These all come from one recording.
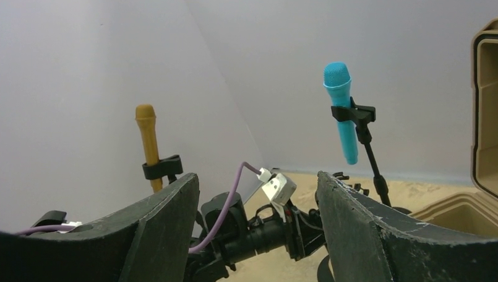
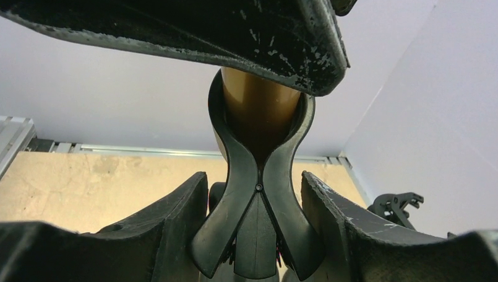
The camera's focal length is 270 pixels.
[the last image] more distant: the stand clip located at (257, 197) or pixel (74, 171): pixel (74, 171)
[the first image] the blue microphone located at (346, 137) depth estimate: 0.547 m
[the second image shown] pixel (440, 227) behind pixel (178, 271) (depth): 0.396 m
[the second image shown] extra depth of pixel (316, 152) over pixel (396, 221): 0.421 m
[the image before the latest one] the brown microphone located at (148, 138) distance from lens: 0.674 m
